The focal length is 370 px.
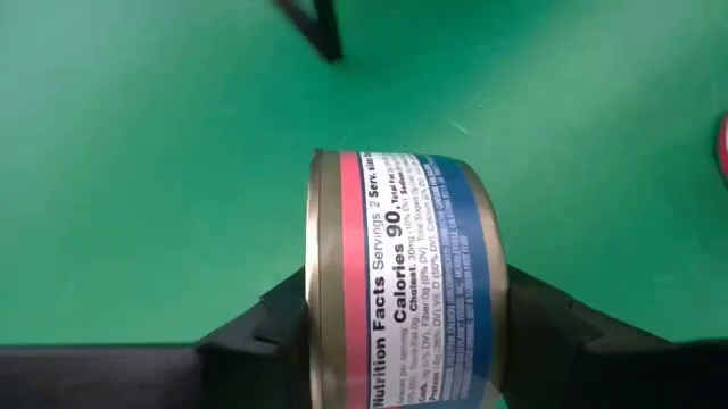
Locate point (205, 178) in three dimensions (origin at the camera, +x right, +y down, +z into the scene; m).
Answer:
(-0.078, -0.014, 0.177)

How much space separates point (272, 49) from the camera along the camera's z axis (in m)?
0.20

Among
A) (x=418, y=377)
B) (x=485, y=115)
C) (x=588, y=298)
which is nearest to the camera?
(x=418, y=377)

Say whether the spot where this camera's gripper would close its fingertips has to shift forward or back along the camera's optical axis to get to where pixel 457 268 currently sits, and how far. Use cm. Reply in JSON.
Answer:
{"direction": "back", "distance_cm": 3.2}

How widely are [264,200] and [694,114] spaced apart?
0.21 m

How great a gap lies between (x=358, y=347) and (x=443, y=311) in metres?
0.02

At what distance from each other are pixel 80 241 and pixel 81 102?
3.05 inches

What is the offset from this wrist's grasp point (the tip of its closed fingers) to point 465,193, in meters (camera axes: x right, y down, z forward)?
(0.014, -0.023, -0.021)

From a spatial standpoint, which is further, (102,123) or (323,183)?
(102,123)

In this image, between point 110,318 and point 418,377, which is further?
point 110,318

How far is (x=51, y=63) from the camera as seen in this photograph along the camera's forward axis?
0.20 metres

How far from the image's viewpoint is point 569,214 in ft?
0.54

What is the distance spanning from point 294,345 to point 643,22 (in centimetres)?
24.5

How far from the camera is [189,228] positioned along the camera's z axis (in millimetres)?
169

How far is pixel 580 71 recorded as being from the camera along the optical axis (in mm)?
189

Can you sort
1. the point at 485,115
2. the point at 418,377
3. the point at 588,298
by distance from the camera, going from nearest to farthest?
the point at 418,377 < the point at 588,298 < the point at 485,115

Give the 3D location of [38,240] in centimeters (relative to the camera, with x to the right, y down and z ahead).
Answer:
(-15.3, 1.5, 17.0)

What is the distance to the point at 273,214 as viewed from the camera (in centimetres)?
17.0

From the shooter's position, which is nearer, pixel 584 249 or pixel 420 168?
pixel 420 168

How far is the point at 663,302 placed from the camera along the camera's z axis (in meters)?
0.15

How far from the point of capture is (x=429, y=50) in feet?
0.64

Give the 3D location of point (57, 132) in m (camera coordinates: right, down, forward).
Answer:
(-0.160, -0.039, 0.188)

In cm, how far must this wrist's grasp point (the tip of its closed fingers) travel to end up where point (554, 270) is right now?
8.6

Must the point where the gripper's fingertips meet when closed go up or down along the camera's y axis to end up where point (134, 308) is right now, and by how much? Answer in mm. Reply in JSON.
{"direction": "down", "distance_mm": 24}

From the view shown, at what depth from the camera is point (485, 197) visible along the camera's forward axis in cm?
9.0

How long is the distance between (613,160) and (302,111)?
0.501 ft

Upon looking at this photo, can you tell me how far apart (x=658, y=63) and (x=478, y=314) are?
0.644 ft
